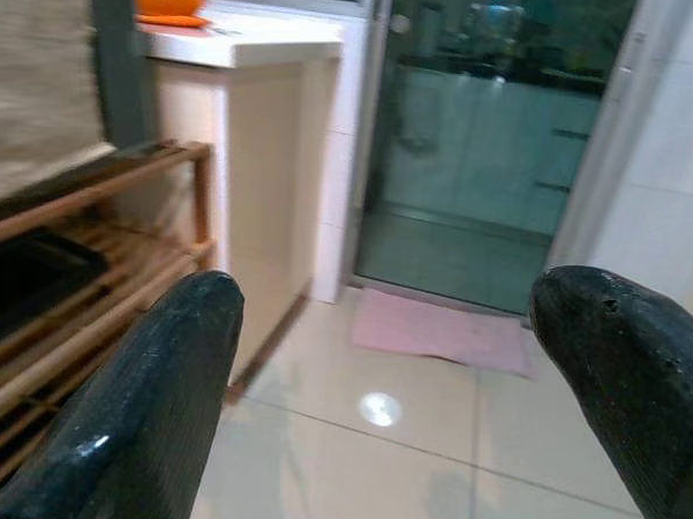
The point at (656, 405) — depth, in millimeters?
The point at (656, 405) sits about 67 mm away.

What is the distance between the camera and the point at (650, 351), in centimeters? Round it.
Looks like 7 cm.

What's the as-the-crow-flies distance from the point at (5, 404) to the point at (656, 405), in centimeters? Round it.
Roughly 65 cm.

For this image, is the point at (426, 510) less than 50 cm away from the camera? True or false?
False.

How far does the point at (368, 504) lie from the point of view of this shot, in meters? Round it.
0.90 m, roughly.

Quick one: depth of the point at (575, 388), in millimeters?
Roughly 87 mm from the viewpoint.

